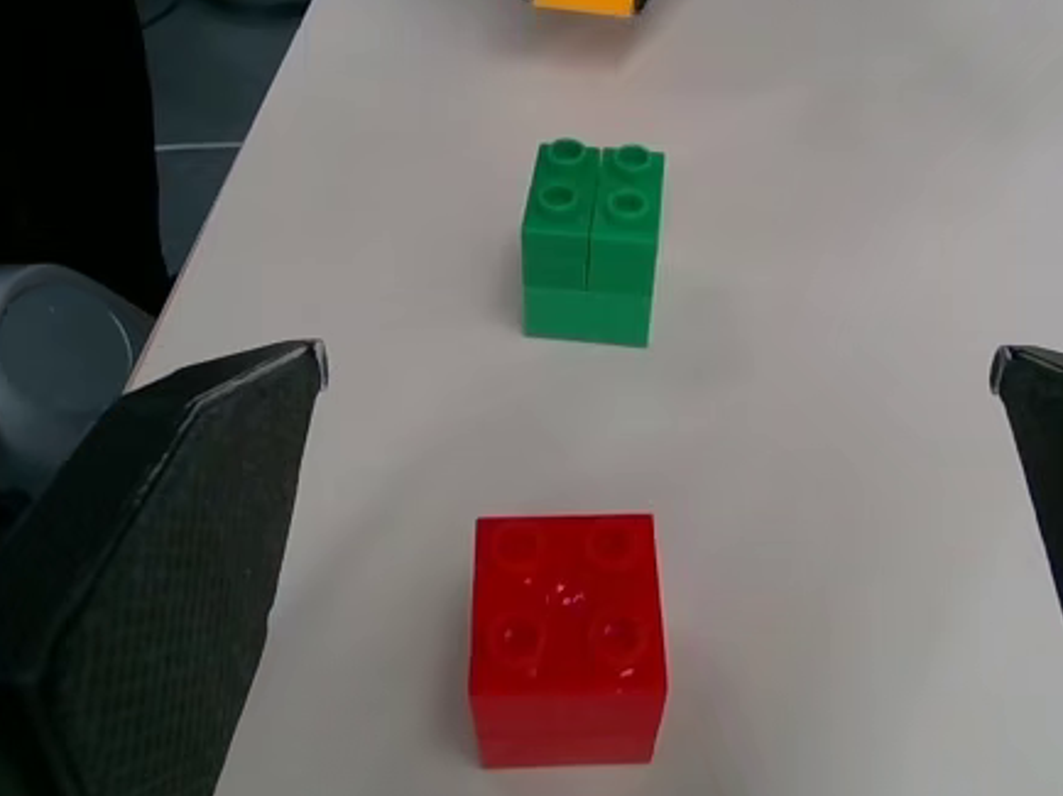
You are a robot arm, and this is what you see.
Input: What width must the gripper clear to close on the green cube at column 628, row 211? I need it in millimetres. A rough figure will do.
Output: 14
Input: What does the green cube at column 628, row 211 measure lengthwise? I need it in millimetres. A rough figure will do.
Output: 34
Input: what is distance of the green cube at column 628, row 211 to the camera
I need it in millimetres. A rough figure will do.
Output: 207
